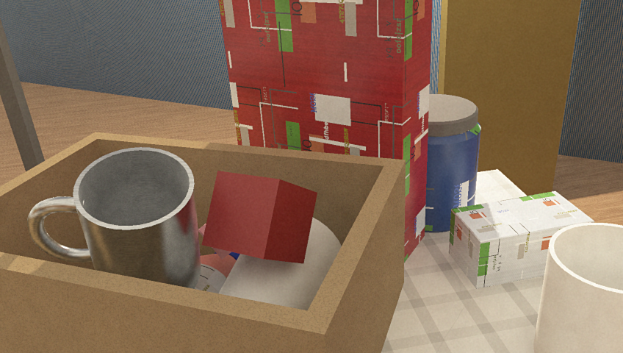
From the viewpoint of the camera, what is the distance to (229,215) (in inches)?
14.41

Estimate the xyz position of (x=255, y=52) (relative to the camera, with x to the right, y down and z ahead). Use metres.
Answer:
(-0.050, -0.110, 0.490)

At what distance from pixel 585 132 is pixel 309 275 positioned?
2.589 meters

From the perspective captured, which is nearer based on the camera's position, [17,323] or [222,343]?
[222,343]

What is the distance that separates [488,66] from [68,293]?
1.907 m

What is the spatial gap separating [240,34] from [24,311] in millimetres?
280

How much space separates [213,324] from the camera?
29.2cm

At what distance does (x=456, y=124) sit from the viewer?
0.501 m

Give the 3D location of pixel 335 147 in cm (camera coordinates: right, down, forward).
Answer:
(2.1, -2.6, 48.7)

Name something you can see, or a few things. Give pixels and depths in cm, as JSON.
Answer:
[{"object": "box", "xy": [508, 237], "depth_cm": 45.5}, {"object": "cube", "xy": [259, 217], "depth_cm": 35.4}, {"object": "mug", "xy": [131, 201], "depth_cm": 40.7}]

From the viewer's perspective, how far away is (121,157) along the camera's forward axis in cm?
37.6

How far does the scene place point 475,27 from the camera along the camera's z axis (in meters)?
1.927

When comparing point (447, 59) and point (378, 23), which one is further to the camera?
point (447, 59)

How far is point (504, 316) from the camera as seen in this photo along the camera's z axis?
44.1 centimetres

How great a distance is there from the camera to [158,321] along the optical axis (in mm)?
306

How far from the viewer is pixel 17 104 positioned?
2353mm

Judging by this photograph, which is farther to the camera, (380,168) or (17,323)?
(380,168)

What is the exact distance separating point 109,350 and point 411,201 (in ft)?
0.912
